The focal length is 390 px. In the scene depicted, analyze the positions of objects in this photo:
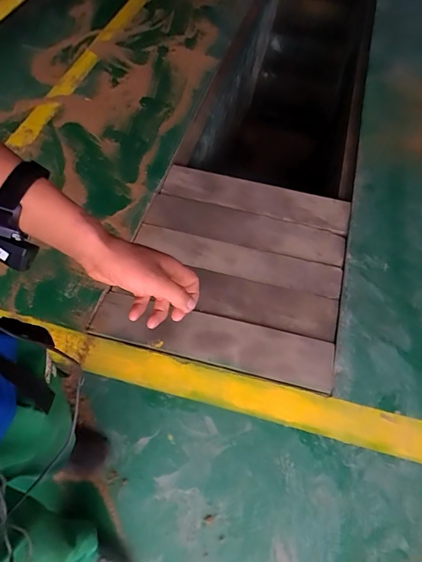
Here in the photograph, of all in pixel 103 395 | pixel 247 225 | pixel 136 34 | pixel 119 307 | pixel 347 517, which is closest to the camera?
pixel 347 517

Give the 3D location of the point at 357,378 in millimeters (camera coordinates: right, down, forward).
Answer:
(496, 330, 1334)

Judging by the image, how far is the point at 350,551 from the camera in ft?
3.546

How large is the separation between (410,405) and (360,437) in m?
0.215

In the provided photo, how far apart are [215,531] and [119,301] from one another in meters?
0.804

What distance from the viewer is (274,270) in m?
1.559

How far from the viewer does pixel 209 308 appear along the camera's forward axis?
149.3cm

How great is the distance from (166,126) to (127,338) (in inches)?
43.66

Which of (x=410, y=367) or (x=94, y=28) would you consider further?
(x=94, y=28)

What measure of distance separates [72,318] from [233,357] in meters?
0.593

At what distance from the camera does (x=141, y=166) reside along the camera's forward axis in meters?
1.759

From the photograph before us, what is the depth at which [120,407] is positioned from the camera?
1.266m

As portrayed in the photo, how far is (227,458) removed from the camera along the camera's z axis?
3.945 ft

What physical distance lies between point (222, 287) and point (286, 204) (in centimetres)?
49.0

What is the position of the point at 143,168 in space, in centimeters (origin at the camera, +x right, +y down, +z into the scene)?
(-30.3, -50.2, 175.4)

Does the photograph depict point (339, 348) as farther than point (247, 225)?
No

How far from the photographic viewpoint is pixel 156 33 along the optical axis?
2273mm

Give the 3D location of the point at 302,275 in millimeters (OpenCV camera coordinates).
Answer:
(364, -21, 1560)

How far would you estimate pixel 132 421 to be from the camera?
124.7cm

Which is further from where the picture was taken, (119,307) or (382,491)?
(119,307)

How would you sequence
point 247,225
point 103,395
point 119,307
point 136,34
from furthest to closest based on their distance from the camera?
point 136,34 → point 247,225 → point 119,307 → point 103,395

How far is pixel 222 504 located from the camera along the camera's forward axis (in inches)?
44.74

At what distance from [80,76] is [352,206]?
1.524m
